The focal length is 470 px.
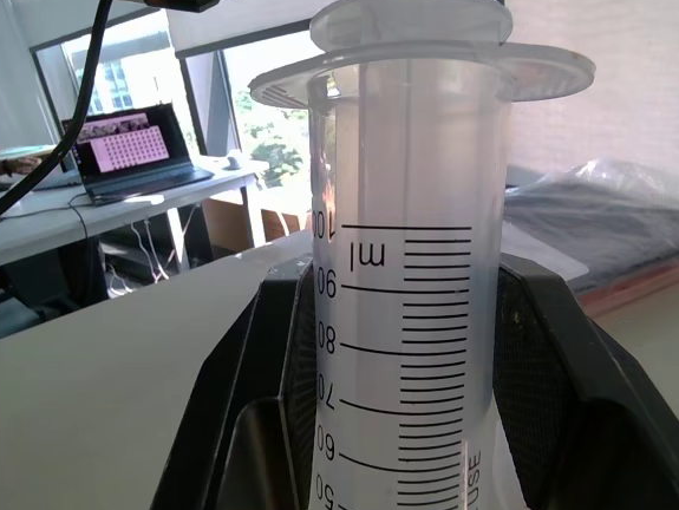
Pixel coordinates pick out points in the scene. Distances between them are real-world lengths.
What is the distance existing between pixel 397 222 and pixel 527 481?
0.04 metres

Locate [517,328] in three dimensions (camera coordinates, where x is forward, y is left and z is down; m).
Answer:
(0.077, -0.029, 0.012)

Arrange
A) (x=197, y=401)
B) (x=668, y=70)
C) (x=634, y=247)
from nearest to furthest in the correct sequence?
(x=197, y=401)
(x=634, y=247)
(x=668, y=70)

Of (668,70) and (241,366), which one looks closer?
(241,366)

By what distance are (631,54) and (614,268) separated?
42.8 cm

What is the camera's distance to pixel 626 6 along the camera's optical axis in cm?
62.7

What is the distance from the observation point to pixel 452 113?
0.239 ft

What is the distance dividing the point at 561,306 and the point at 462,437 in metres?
0.03

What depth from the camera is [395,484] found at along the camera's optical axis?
8.3cm

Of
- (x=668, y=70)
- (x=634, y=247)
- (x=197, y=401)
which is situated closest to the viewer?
(x=197, y=401)

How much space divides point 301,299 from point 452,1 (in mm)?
54

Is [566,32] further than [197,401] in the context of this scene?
Yes

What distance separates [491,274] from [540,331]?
0.01 meters

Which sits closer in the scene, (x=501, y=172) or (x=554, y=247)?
(x=501, y=172)

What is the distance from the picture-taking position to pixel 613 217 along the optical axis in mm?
438

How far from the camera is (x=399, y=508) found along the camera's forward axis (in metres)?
0.08

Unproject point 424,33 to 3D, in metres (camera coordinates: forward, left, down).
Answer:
(0.073, -0.013, -0.035)

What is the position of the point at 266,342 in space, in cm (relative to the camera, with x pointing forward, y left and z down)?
(6.8, 1.1, 1.3)

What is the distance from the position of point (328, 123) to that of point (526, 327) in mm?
46

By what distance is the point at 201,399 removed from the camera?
62 mm

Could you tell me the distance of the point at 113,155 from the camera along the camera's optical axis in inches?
49.08

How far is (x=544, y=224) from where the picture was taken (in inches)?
17.87

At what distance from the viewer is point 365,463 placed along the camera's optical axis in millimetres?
84
